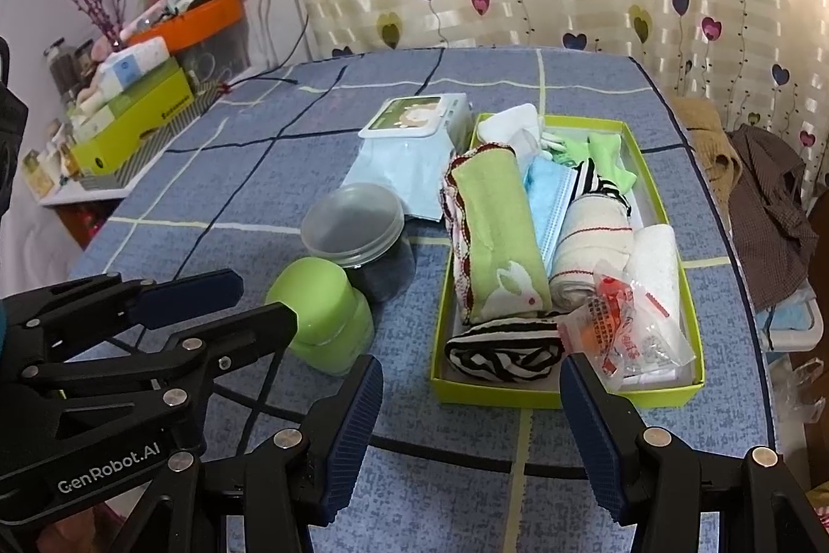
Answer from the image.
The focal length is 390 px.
If the green box located at column 172, row 83 were pushed to the right in the image, would it end up nearer the photo's centre?
Yes.
Splitting the image down the middle and listing items per half, on which half's list, left or right, does the green box located at column 172, row 83 appear?
Left.
